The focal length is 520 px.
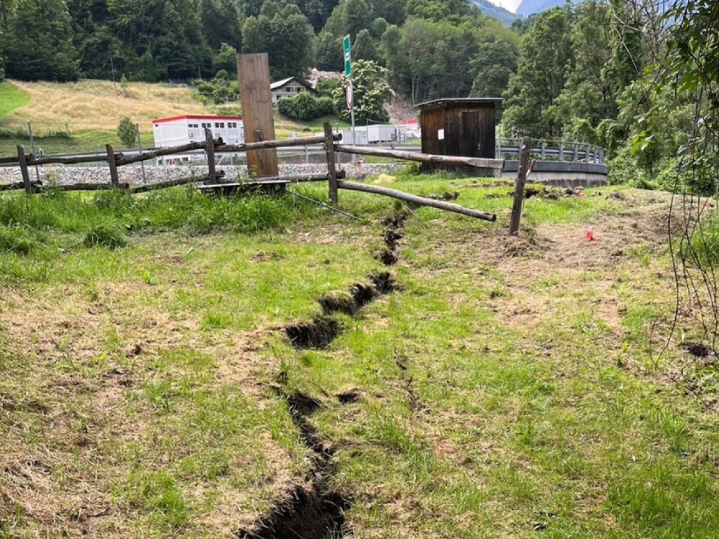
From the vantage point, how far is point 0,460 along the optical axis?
219 centimetres

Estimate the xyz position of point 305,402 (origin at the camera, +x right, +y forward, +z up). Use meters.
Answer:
(-0.35, 3.33, -0.85)

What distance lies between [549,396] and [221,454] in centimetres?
226

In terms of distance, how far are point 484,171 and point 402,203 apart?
1073 centimetres

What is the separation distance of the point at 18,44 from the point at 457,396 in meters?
85.7

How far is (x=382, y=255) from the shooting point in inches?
262

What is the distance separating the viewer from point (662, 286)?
17.3 feet

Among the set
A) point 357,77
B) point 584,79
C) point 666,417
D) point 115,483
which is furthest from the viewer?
point 357,77

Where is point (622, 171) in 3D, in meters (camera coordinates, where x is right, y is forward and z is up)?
(12.52, 24.76, 4.69)

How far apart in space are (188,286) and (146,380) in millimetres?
1921

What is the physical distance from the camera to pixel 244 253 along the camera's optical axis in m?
6.30

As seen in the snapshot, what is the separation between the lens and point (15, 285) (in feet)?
14.3

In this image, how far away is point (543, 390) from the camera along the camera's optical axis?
3747 mm

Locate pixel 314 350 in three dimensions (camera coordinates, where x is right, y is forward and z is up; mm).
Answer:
(-357, 4137, -639)

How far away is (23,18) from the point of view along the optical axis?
6952 centimetres

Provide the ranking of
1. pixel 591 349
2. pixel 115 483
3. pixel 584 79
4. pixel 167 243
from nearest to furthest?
pixel 115 483 < pixel 591 349 < pixel 167 243 < pixel 584 79

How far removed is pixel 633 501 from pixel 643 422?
79 centimetres

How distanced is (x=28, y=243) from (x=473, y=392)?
16.8 feet

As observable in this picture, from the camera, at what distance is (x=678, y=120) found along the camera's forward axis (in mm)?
4119

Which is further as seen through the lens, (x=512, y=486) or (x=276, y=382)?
(x=276, y=382)

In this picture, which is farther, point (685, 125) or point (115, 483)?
point (685, 125)

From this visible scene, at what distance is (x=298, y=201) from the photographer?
8.43 meters

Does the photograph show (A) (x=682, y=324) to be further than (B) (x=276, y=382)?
Yes
